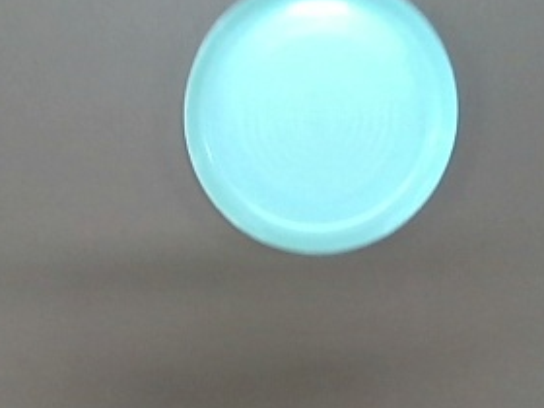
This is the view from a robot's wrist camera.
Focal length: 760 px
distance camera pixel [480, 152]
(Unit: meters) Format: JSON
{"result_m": 0.533}
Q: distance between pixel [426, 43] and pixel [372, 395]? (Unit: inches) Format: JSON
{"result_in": 9.9}
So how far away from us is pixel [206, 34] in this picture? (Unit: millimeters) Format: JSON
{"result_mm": 519}
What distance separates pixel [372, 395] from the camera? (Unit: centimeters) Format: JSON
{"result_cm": 55.5}
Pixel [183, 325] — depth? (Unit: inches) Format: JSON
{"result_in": 21.5}
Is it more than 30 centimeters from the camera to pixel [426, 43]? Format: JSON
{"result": true}
